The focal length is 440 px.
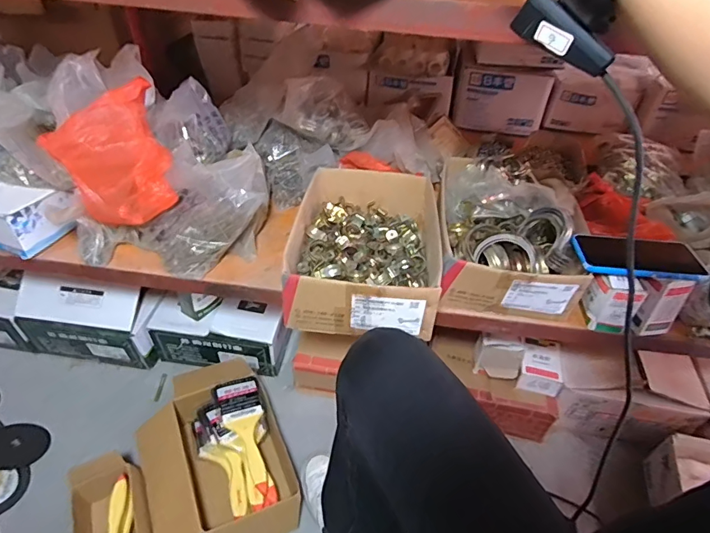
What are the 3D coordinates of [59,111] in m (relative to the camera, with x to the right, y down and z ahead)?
(-0.388, -0.203, 0.590)

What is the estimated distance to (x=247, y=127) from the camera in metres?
0.807

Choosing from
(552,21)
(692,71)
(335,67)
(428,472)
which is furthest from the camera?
(335,67)

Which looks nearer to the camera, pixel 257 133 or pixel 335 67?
pixel 257 133

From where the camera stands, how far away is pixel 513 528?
0.387m

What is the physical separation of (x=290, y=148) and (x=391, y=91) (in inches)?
14.93

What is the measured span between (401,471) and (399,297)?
18.9 cm

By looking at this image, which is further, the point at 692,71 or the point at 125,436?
the point at 125,436

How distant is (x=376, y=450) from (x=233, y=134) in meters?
0.597

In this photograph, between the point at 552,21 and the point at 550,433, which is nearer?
the point at 552,21

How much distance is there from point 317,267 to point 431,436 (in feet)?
0.959

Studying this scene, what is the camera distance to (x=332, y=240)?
664 mm

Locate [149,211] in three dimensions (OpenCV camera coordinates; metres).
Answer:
(-0.292, -0.079, 0.636)

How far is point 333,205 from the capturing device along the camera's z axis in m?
0.745

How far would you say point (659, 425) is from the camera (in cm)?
74.8

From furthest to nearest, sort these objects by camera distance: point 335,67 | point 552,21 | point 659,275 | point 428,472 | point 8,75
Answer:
point 335,67 > point 8,75 > point 659,275 > point 428,472 > point 552,21

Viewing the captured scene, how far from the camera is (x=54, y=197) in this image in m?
0.690

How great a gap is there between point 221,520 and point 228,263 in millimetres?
409

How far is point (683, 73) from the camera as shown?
0.246 m

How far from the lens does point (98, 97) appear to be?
0.584 meters

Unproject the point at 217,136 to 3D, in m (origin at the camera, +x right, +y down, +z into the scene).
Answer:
(-0.230, -0.218, 0.744)

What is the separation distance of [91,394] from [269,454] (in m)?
0.391

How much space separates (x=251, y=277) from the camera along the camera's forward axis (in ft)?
2.282
